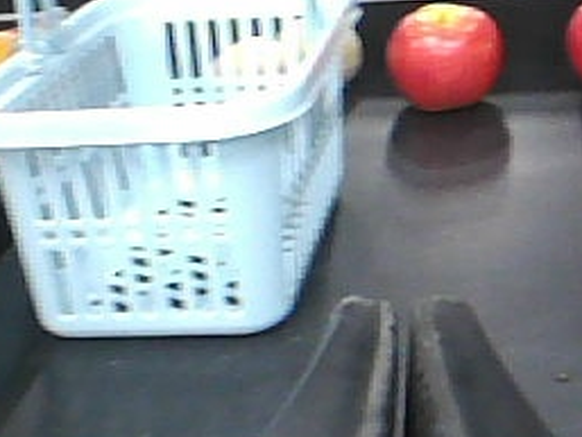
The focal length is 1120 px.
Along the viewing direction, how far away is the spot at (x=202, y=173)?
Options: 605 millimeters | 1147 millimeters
605 millimeters
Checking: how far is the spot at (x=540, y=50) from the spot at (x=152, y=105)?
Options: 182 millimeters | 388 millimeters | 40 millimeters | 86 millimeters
388 millimeters
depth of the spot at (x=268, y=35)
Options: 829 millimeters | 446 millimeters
829 millimeters
